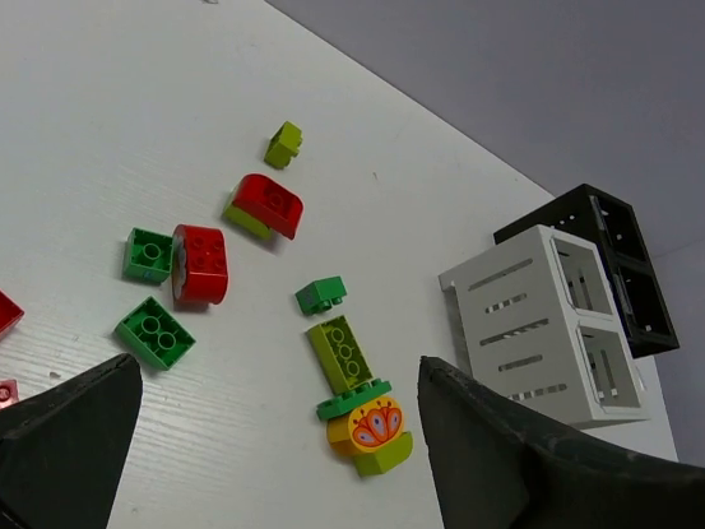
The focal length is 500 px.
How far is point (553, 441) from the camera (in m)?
0.082
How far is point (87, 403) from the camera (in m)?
0.112
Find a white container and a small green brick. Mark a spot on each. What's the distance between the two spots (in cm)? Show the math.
White container: pixel (547, 343), depth ≈ 46.1 cm
Small green brick: pixel (147, 260), depth ≈ 37.5 cm
Gap across the image ≈ 35.1 cm
Depth gap = 46.1 - 37.5 = 8.6 cm
Distance = sqrt(gap across the image^2 + depth gap^2) = sqrt(35.1^2 + 8.6^2) = 36.1 cm
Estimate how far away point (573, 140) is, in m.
0.718
